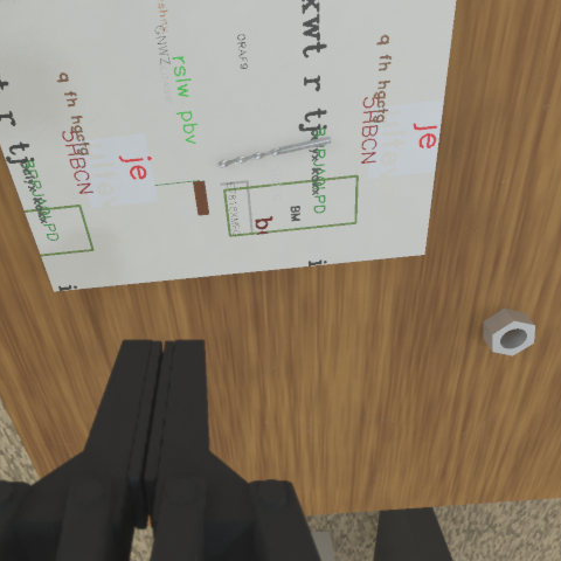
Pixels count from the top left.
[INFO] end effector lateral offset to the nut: 20.1 centimeters right.
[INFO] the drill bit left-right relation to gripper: Right.
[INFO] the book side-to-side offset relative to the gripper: 0.2 centimeters right.
